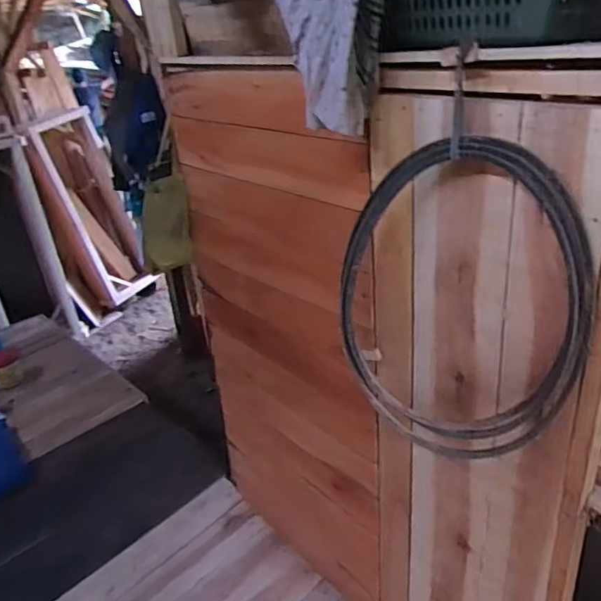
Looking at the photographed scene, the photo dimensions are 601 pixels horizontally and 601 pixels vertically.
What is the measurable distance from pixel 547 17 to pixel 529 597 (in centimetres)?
108.8

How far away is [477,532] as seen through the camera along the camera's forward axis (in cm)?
119.2

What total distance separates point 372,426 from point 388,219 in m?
0.539

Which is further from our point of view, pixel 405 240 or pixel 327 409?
pixel 327 409

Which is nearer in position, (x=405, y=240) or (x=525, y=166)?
(x=525, y=166)

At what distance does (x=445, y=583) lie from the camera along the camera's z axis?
1339 mm

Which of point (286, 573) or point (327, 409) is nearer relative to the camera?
point (327, 409)

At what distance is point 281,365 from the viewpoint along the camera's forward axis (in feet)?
4.856

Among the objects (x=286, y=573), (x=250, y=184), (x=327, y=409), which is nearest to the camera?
(x=250, y=184)

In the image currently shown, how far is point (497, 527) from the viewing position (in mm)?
1141

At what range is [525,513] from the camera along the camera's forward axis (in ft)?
3.485

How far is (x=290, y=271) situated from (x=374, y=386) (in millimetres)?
341

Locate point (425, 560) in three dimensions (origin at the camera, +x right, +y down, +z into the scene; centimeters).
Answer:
(30.4, 62.8, 135.9)

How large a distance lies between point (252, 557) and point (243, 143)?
1.387 metres

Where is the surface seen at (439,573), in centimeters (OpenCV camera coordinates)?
(33.4, 65.1, 134.4)

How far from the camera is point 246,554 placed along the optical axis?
6.266 ft

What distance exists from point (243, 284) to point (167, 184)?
330 millimetres

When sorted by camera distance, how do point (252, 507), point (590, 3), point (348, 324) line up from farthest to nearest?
1. point (252, 507)
2. point (348, 324)
3. point (590, 3)

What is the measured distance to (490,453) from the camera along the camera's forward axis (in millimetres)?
1034

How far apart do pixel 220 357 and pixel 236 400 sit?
21.8cm

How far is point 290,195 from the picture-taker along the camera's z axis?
1199 millimetres

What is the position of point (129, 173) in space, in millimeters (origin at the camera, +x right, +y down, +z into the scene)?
(-853, -637, 2681)

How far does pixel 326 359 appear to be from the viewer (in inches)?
50.84
